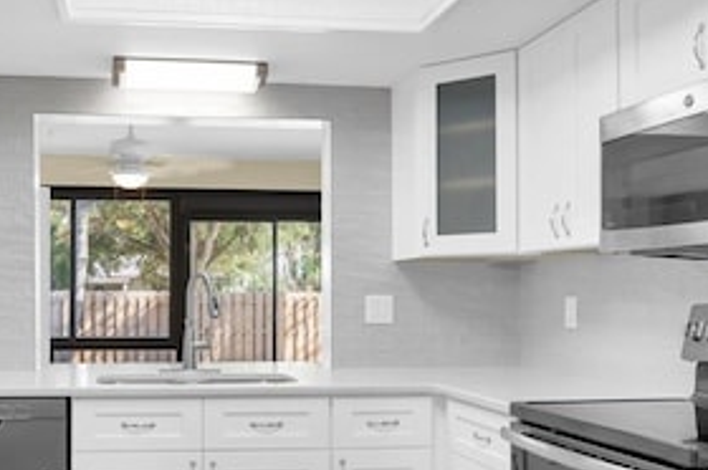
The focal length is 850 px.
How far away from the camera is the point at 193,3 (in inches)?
107

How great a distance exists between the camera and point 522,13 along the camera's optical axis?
2.76m

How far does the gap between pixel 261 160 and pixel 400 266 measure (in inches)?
133

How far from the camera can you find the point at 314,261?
703 cm

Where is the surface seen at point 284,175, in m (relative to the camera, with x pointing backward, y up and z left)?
(-6.90, 0.47, 0.58)

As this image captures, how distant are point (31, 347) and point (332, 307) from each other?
4.05 ft

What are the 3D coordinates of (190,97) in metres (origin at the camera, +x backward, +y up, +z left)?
(-3.48, 0.57, 0.68)

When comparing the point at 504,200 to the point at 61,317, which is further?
the point at 61,317

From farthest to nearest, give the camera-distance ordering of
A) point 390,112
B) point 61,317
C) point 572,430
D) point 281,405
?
point 61,317 > point 390,112 > point 281,405 > point 572,430

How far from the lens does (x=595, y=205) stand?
8.78 ft

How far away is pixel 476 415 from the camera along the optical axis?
2752 mm

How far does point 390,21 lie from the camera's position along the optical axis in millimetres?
2882

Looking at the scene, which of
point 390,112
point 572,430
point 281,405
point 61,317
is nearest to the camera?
point 572,430

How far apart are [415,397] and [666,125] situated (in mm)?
1289

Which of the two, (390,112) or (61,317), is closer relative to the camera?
(390,112)

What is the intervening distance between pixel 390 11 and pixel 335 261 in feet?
3.57

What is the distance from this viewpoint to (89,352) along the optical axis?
636cm

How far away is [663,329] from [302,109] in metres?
1.62

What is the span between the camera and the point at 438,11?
108 inches

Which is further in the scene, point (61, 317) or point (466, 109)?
point (61, 317)

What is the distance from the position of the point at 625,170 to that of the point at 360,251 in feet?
4.62

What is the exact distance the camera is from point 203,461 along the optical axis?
2.82 m

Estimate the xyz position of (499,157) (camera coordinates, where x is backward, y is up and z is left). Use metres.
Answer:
(-3.16, 0.27, -0.50)
